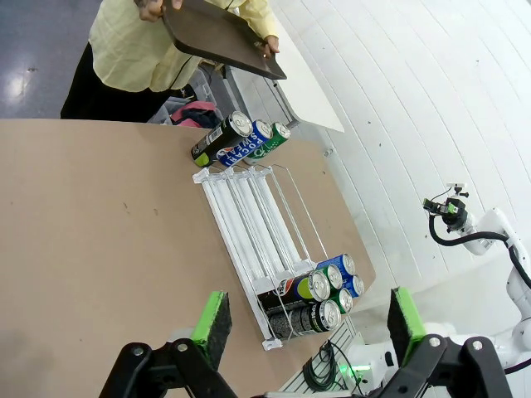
(1) Estimate the width of the black can seen at <309, 288>: is it above 0.12 m?
Solution: no
(2) In the image, does the black can seen at <309, 288> appear up or down from the green can seen at <280, 132>?
Solution: down
(3) which way does the rack seen at <266, 254> move in the image to get to the green can seen at <280, 132>, up or down?
Solution: up
